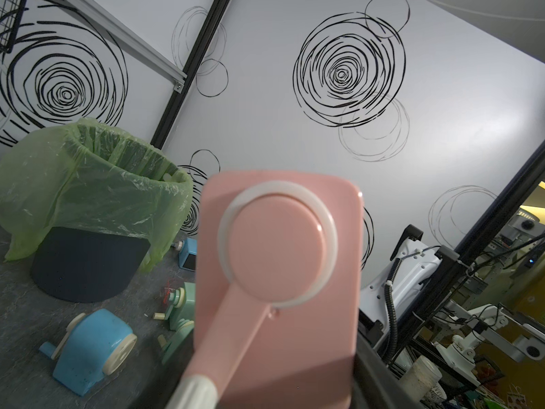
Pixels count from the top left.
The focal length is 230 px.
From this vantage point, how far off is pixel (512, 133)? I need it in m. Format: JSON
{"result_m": 0.633}

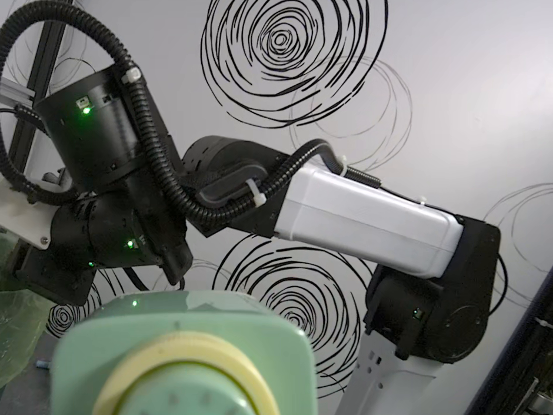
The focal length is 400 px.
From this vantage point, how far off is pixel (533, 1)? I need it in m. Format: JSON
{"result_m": 0.766}

